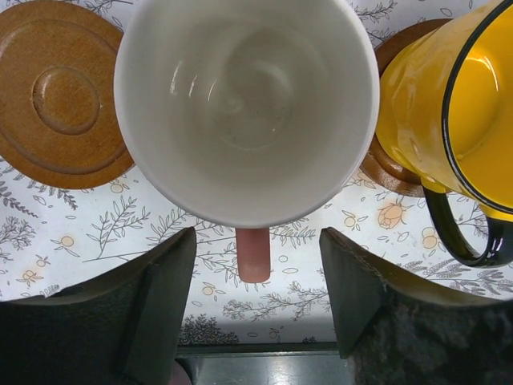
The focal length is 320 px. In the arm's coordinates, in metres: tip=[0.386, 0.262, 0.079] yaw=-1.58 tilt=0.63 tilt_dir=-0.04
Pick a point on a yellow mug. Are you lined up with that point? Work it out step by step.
Yellow mug: at (446, 118)
Where the gripper would land if it went straight down: (257, 235)
Error right in the picture ≈ 0.071 m
Error up in the picture ≈ 0.054 m
Picture right, in the arm's axes = (cos(yaw), sin(yaw)) = (cos(-1.58), sin(-1.58)) = (-0.009, -1.000)
Picture up, in the arm's axes = (-sin(yaw), cos(yaw)) = (1.000, -0.009)
Move = error right × picture right + error up × picture up = 0.071 × (-0.009, -1.000) + 0.054 × (1.000, -0.009) = (0.053, -0.071) m
New position = tip + move = (0.386, 0.262) + (0.053, -0.071) = (0.439, 0.191) m
Length of the move = √(0.053² + (-0.071)²) = 0.089 m
Lined up (within 0.02 m)? 0.089 ≥ 0.02, so no
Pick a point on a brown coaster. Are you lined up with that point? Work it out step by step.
Brown coaster: at (61, 138)
Where the gripper would land if it went straight down: (257, 235)
Error right in the picture ≈ -0.123 m
Error up in the picture ≈ 0.044 m
Picture right, in the arm's axes = (cos(yaw), sin(yaw)) = (cos(-1.58), sin(-1.58)) = (-0.009, -1.000)
Picture up, in the arm's axes = (-sin(yaw), cos(yaw)) = (1.000, -0.009)
Move = error right × picture right + error up × picture up = -0.123 × (-0.009, -1.000) + 0.044 × (1.000, -0.009) = (0.045, 0.123) m
New position = tip + move = (0.386, 0.262) + (0.045, 0.123) = (0.431, 0.385) m
Length of the move = √(0.045² + 0.123²) = 0.131 m
Lined up (within 0.02 m)? 0.131 ≥ 0.02, so no
